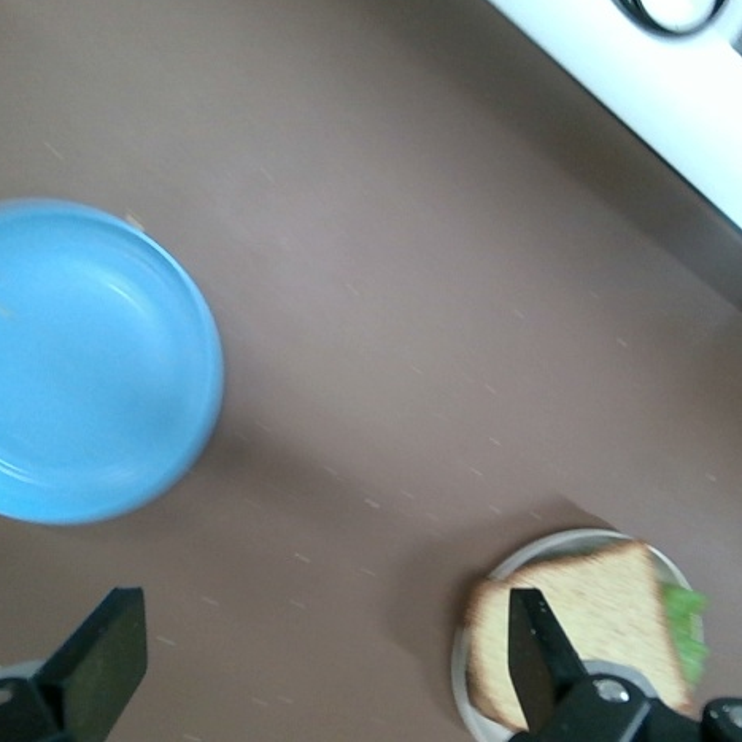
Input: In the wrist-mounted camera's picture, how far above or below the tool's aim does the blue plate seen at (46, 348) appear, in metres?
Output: 0.054m up
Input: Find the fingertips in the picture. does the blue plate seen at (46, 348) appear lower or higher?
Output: higher
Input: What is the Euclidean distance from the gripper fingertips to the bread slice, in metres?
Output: 0.342m
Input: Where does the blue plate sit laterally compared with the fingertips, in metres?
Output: 0.199m left
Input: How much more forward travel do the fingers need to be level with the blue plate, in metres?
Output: 0.239m
